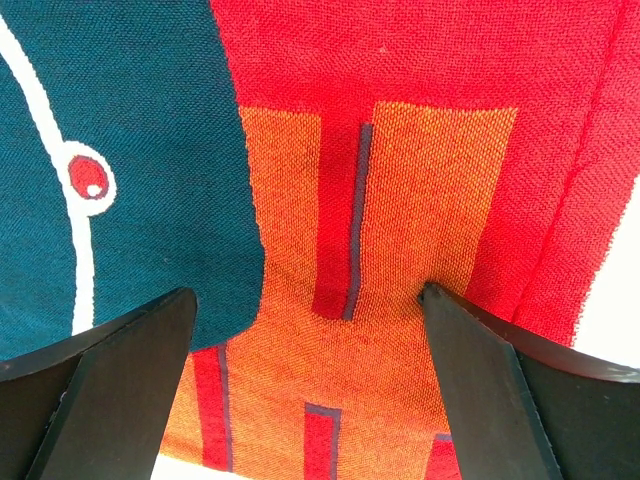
[INFO] nearest to cam (the surface at (472, 297)|the surface at (521, 119)): the surface at (521, 119)
[INFO] the surface at (623, 336) camera depth: 135 millimeters
[INFO] which farther the surface at (560, 176) or the surface at (97, 226): the surface at (97, 226)
[INFO] range to the surface at (324, 63): 121 millimeters
[INFO] line length the surface at (623, 336) to the surface at (324, 63): 137 millimeters
